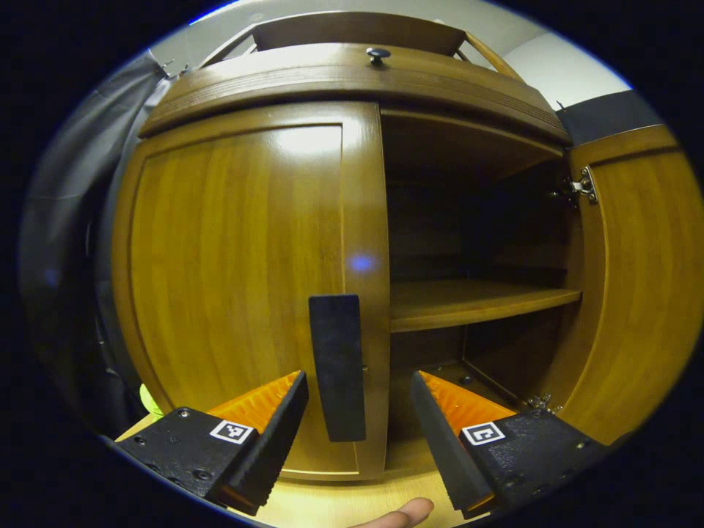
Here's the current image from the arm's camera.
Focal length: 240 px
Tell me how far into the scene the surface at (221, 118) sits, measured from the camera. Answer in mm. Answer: Roughly 147 mm from the viewpoint.
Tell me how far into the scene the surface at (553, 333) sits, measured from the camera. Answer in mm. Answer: Roughly 205 mm from the viewpoint.
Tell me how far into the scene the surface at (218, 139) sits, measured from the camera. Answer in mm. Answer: Roughly 148 mm from the viewpoint.
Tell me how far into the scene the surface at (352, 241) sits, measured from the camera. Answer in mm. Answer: Roughly 155 mm from the viewpoint.
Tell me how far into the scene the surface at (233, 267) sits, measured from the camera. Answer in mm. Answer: Roughly 150 mm from the viewpoint.
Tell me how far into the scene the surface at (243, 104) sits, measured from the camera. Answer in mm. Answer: Roughly 148 mm from the viewpoint.
